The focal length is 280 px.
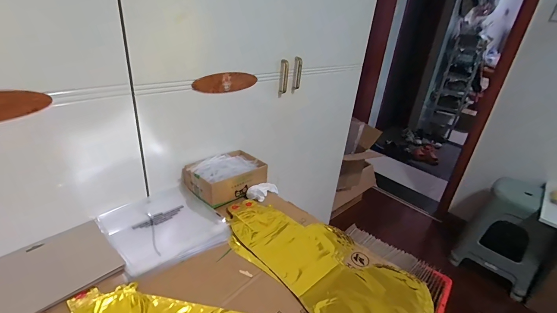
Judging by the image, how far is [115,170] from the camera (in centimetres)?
63.2

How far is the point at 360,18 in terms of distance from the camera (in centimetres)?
115.9

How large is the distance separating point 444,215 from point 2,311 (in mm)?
2414

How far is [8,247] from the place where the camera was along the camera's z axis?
0.52 metres

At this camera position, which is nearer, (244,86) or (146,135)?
(146,135)

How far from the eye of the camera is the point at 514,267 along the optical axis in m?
1.59

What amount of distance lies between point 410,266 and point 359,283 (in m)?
0.51

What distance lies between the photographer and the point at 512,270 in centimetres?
159.7

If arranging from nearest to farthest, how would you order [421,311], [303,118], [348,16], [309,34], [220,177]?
[421,311] < [220,177] < [348,16] < [309,34] < [303,118]

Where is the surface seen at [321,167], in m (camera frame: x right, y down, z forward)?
(0.249, 0.061, 1.608)

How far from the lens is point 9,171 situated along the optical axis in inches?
20.37

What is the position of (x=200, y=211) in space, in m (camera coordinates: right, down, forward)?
(-0.219, 0.154, 0.797)

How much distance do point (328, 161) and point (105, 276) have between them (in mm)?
1209

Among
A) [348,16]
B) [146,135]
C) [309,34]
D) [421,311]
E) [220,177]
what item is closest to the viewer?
[421,311]

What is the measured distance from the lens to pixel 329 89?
4.339ft

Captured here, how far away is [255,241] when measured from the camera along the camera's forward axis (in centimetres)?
60.1

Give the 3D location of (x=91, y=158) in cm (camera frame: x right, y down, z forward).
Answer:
(-39.2, 0.5, 60.1)

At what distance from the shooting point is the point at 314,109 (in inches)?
56.78

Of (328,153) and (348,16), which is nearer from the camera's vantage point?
(348,16)

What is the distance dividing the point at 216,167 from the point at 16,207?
38.0 cm

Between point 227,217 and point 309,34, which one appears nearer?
point 227,217

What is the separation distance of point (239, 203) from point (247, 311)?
0.912 ft

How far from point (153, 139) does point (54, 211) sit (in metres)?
0.23
